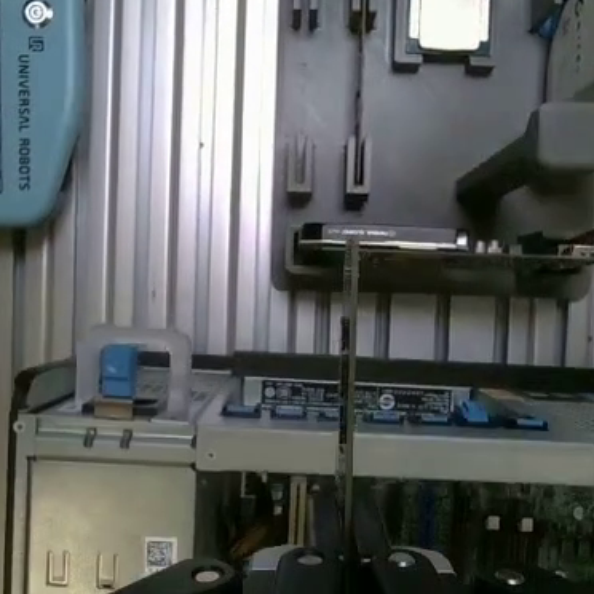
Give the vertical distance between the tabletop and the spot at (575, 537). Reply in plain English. Its height is 0.019 m.
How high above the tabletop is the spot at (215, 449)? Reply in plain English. It's 0.169 m up.
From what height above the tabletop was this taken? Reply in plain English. It's 0.410 m up.
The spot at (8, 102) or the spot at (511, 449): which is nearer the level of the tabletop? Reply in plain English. The spot at (8, 102) is lower.
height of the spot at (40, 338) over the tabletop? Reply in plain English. Its height is 0.000 m.
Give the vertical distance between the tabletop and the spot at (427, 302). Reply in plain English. It's 0.000 m up.
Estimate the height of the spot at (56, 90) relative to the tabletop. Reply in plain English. Its height is 0.039 m.
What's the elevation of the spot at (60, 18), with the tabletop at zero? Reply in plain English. It's 0.040 m up.
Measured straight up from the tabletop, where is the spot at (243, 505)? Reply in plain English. Its height is 0.044 m.
